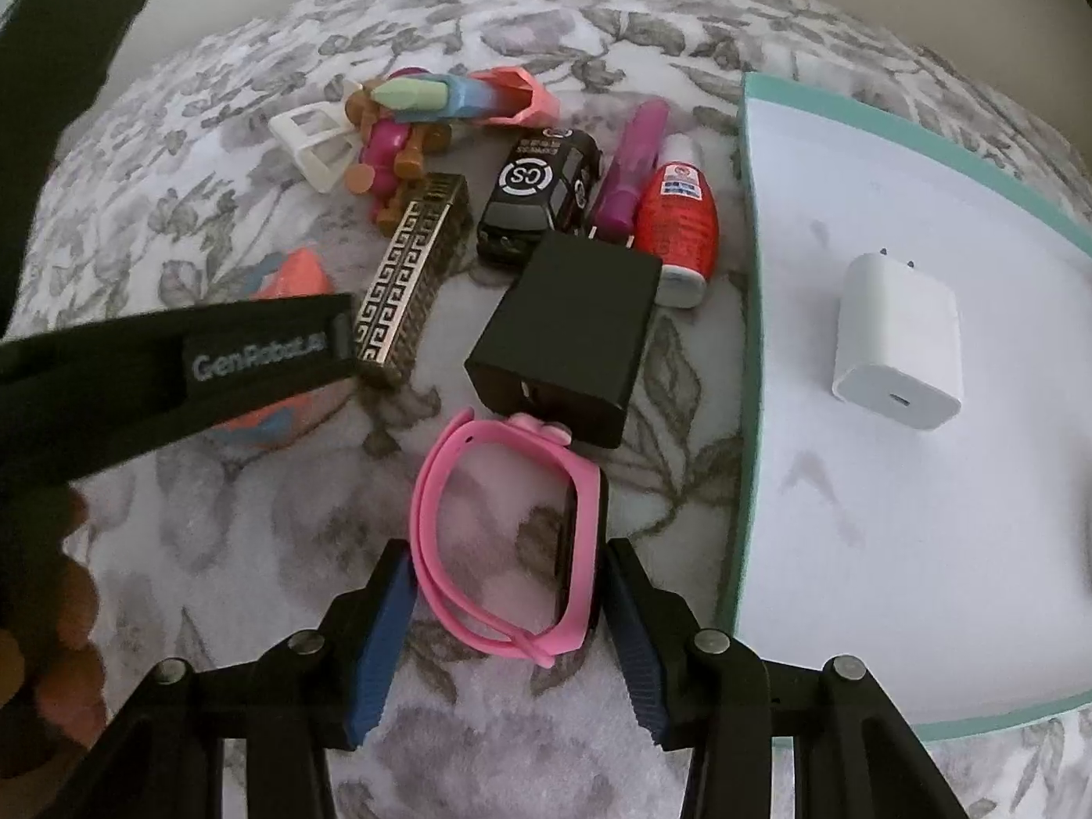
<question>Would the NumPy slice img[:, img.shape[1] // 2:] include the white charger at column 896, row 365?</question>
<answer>yes</answer>
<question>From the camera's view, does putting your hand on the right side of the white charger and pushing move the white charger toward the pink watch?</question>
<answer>yes</answer>
